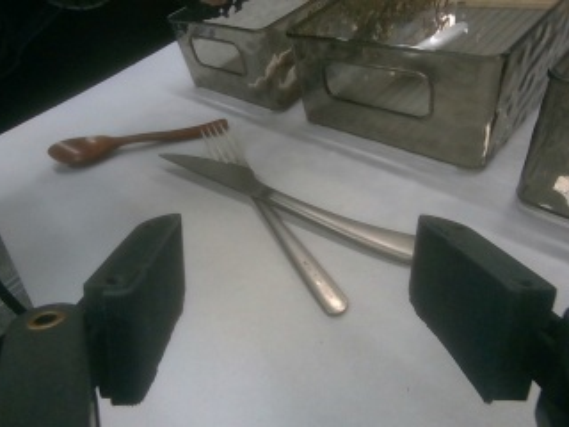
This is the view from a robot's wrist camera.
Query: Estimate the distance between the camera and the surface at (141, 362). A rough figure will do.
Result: 3 inches.
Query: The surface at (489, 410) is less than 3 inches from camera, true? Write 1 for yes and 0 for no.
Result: 0
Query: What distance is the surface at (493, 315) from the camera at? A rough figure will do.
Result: 3 inches.
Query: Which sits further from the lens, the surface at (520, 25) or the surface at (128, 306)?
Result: The surface at (520, 25).
